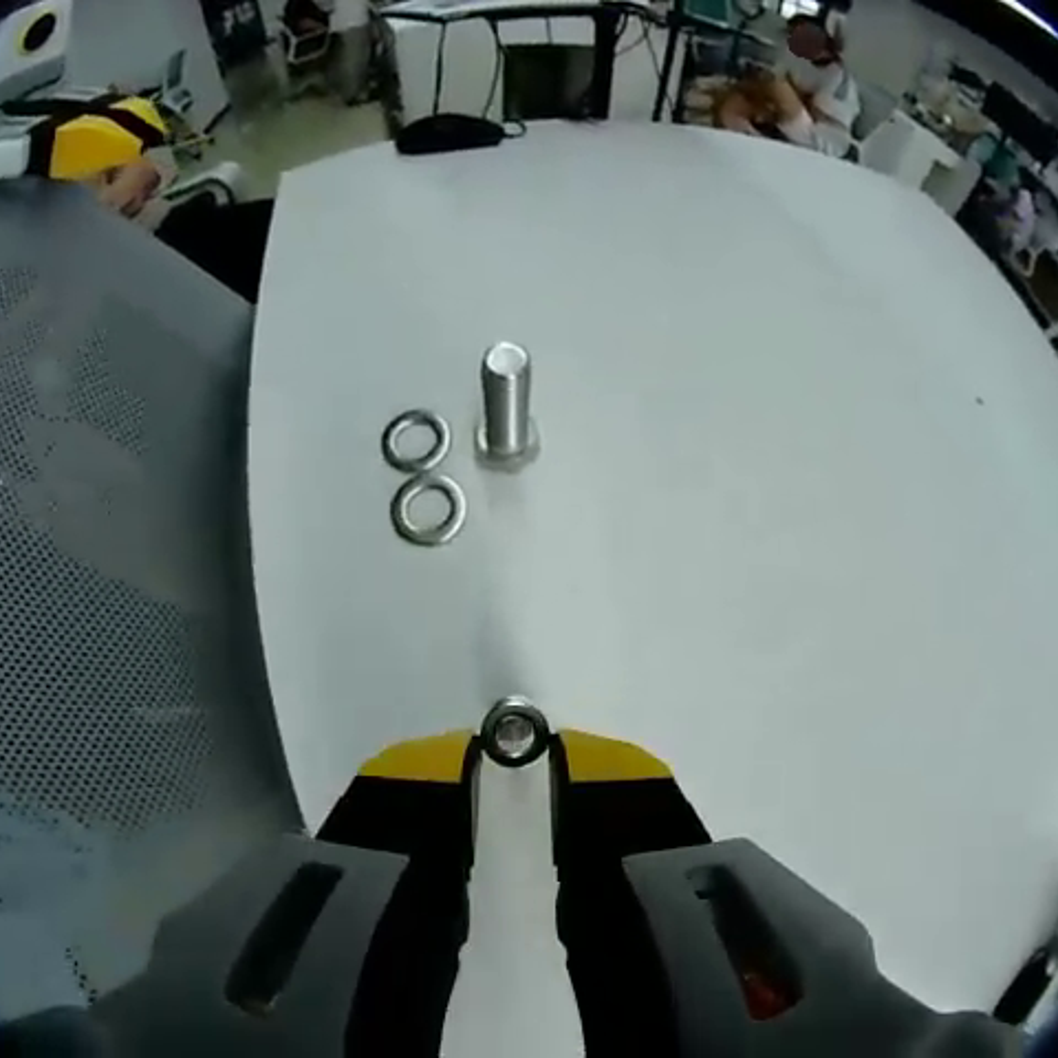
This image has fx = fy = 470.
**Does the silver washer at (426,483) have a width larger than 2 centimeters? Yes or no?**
Yes

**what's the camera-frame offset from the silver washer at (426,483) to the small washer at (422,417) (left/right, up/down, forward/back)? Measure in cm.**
Left: 0.5 centimeters, up: 3.6 centimeters, forward: 1.4 centimeters

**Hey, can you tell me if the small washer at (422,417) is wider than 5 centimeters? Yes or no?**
No

